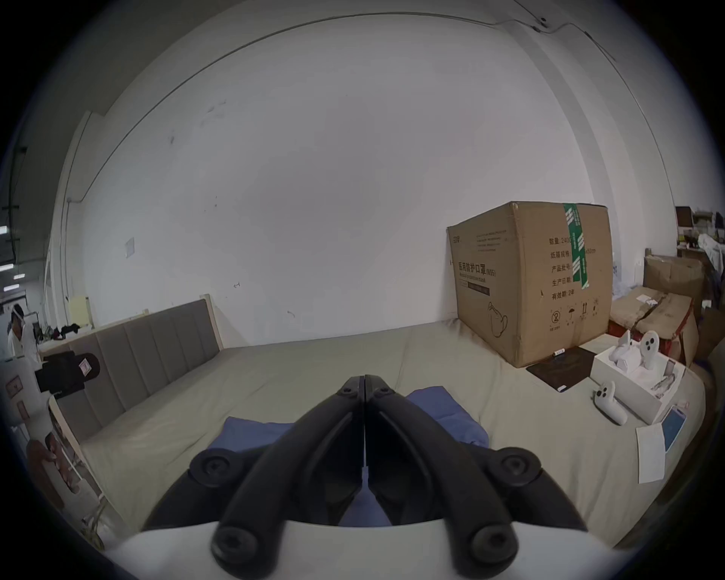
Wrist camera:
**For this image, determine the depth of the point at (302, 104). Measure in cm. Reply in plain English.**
Roughly 100.3 centimeters.

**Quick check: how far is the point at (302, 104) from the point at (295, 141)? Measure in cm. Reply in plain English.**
Close to 30.8 centimeters.

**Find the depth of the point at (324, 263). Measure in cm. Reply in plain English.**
About 114.4 centimeters from the camera.

